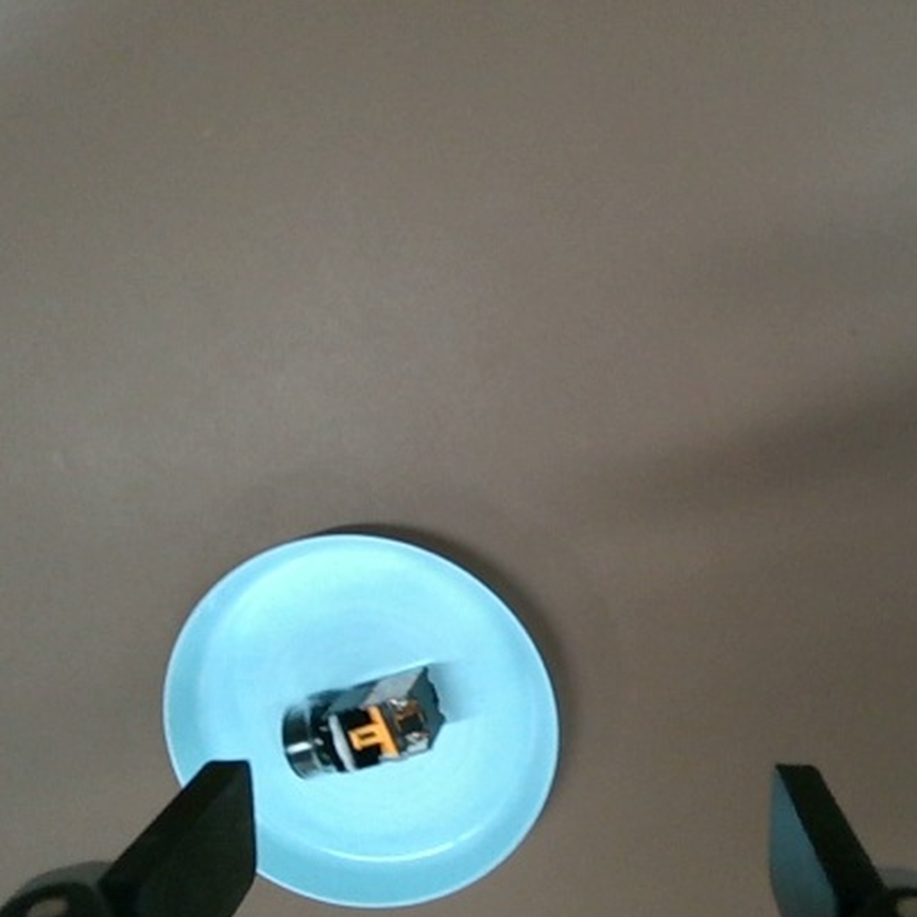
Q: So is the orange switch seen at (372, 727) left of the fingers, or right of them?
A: Left, as far as I can tell.
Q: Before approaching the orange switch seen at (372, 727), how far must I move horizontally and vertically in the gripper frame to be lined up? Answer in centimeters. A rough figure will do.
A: The gripper should go 8 centimeters to the left and 7 centimeters down.
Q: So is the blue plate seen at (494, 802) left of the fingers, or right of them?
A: Left, as far as I can tell.
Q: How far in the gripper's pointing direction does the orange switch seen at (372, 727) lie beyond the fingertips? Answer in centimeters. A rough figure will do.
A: Roughly 22 centimeters ahead of the tips.
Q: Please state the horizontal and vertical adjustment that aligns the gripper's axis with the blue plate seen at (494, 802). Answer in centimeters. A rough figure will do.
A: The in-plane displacement from the gripper axis to the blue plate seen at (494, 802) amounts to 3 centimeters to the left and 11 centimeters down.
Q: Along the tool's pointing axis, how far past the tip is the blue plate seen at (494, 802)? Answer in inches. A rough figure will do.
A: 10 inches.
